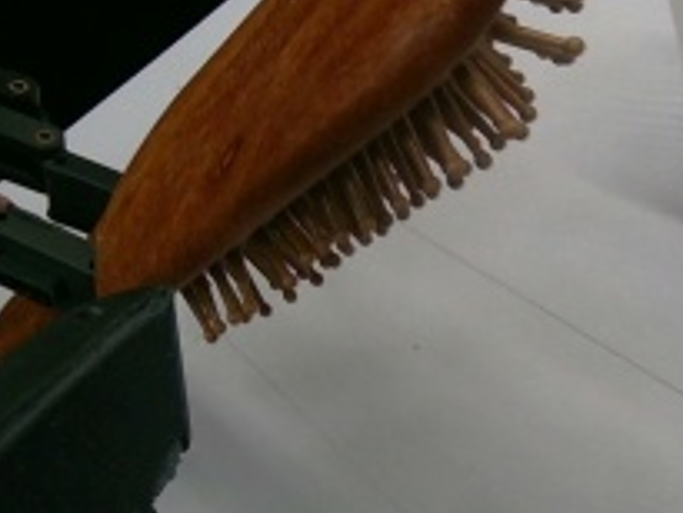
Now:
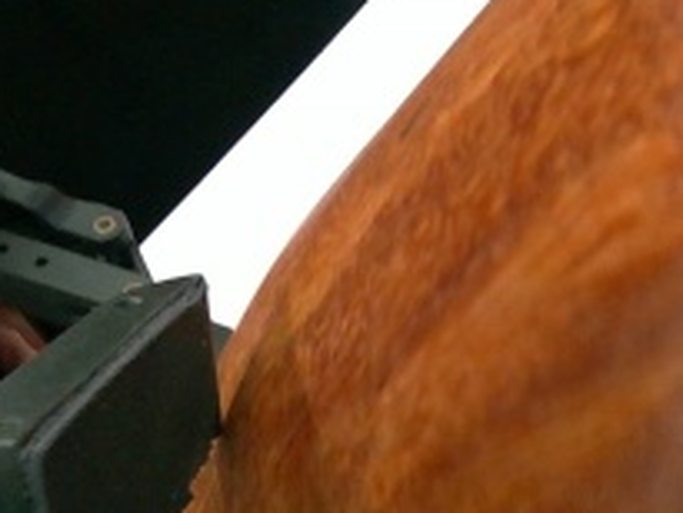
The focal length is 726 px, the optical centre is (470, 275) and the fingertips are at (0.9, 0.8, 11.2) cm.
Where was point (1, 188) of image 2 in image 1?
out of view
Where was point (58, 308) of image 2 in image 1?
out of view
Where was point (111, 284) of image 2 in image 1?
[24, 128]
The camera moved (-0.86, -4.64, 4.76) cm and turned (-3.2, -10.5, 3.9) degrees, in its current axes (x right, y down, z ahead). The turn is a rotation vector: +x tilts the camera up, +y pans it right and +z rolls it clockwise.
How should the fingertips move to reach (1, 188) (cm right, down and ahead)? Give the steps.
In image 1: out of view, so can't triangulate
Estimated depth ~ 17.7 cm
Right of the camera = (x - centre x) * depth / focal length = (1 - 470) * 17.7 / 726 = -11.4 cm
Down from the camera = (y - centre y) * depth / focal length = (188 - 275) * 17.7 / 726 = -2.1 cm
Offset = (right, down, depth) - fingertips = (-11.4, -2.1, 17.7) - (0.9, 0.8, 11.2) = (-12.3, -2.9, 6.5) cm
Is that point where the fingertips would close? no
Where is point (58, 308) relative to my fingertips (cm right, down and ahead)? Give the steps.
In image 1: out of view, so can't triangulate
Estimated depth ~ 17.1 cm
Right of the camera = (x - centre x) * depth / focal length = (58 - 470) * 17.1 / 726 = -9.7 cm
Down from the camera = (y - centre y) * depth / focal length = (308 - 275) * 17.1 / 726 = 0.8 cm
Offset = (right, down, depth) - fingertips = (-9.7, 0.8, 17.1) - (0.9, 0.8, 11.2) = (-10.6, 0.0, 5.9) cm
Is that point where the fingertips would close? no
